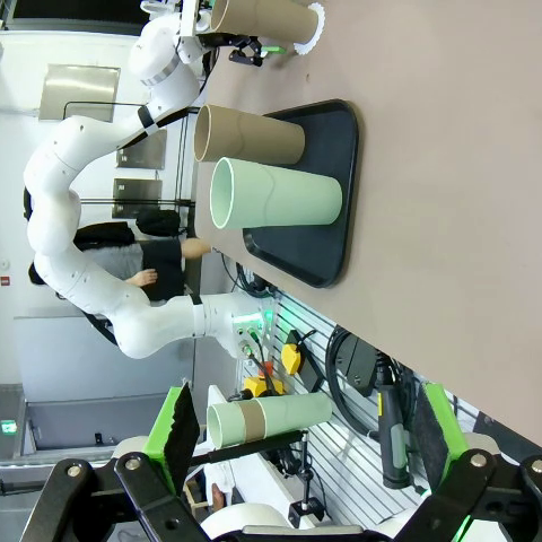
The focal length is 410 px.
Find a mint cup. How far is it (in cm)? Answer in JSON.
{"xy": [254, 194], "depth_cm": 46.0}
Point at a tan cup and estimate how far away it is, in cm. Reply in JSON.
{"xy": [227, 132], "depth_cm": 54.1}
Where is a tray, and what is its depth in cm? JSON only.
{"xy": [309, 253], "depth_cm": 61.0}
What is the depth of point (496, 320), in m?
0.337
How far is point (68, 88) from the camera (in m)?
3.385
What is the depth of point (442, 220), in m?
0.392
